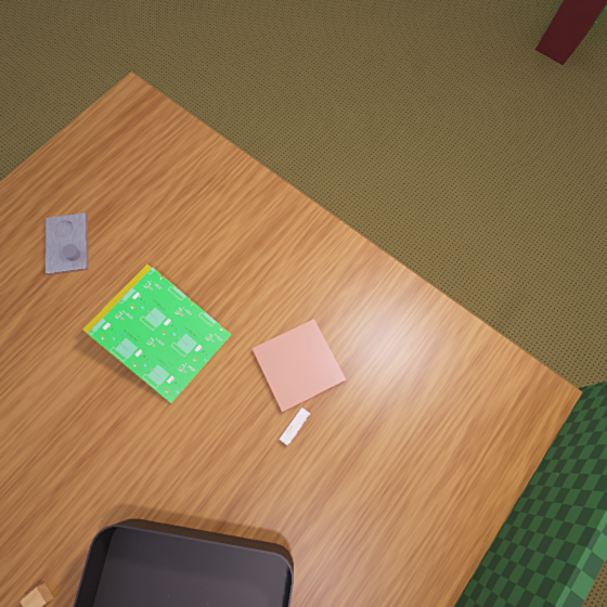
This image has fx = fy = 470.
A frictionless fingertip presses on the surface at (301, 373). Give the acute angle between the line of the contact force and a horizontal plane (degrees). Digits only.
90
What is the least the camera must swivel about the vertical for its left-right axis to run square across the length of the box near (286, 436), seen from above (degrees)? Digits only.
33
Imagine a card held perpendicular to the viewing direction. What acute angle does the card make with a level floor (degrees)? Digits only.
19
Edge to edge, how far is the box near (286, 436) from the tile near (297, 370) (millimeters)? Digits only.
7
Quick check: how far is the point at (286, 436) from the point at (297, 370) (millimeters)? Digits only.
96
